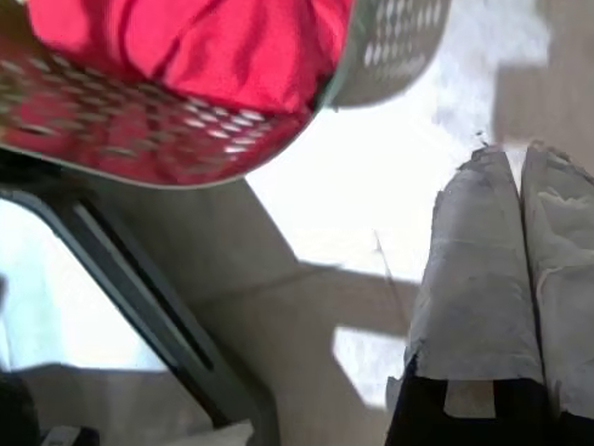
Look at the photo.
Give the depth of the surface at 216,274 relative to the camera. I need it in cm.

It's 68.4 cm away.

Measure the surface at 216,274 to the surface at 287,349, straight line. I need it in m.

I'd say 0.087 m.

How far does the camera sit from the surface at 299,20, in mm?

The depth is 537 mm.

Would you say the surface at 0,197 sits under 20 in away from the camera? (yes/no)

Yes

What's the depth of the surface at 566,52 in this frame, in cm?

Somewhere near 60.8 cm.

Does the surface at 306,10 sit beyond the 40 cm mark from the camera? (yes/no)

Yes

